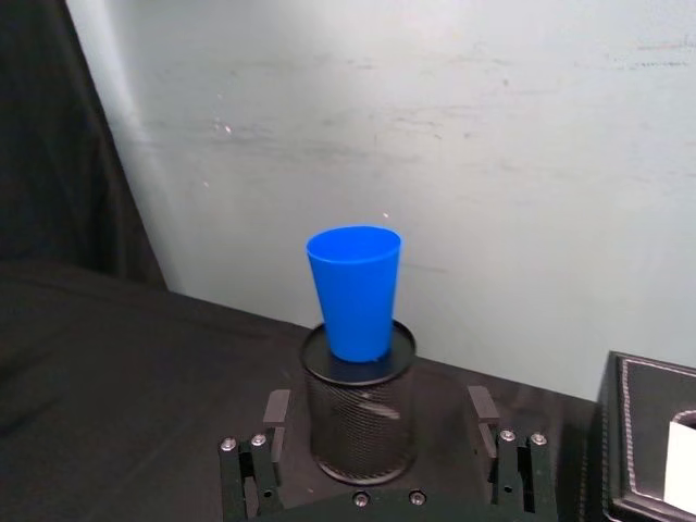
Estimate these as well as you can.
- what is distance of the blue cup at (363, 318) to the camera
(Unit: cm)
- About 27.6 cm from the camera.
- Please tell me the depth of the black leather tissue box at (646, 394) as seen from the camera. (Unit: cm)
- 25.4 cm.
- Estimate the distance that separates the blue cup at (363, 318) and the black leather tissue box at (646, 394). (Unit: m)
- Roughly 0.175 m in a straight line.
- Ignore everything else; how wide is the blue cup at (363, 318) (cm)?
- Around 4.9 cm across.
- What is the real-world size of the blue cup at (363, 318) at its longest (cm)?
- I'd say 9.5 cm.
